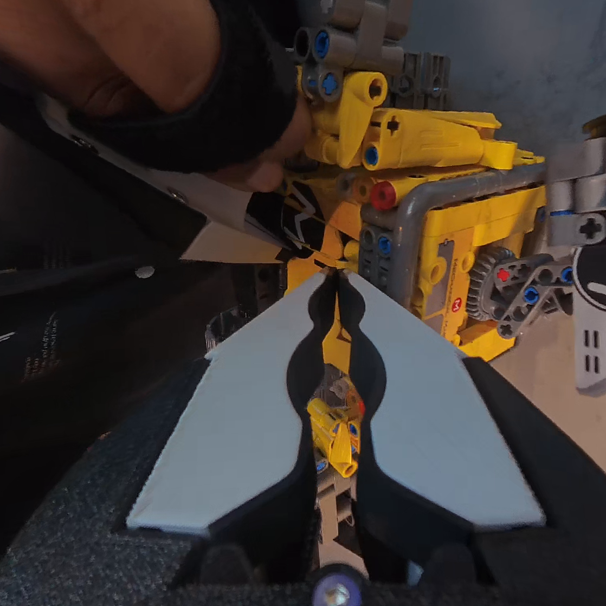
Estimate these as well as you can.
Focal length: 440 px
Q1. Between the spot at pixel column 568, row 285 and the spot at pixel column 142, row 33, what's closest to the camera?
A1. The spot at pixel column 142, row 33

Q2. Depth to the spot at pixel column 390, row 186, please. Use centimeters.
A2. Around 12.3 centimetres

Q3. What's farther from the viewpoint: the spot at pixel column 426, row 159 or the spot at pixel column 451, row 372?
A3. The spot at pixel column 426, row 159

Q4. From the camera, how far is the spot at pixel column 558, row 449? Use centimeters.
A4. Around 7.0 centimetres

Q5. The spot at pixel column 563, row 298 from the spot at pixel column 390, row 186, distance? Use centimeters.
A5. Around 7.8 centimetres

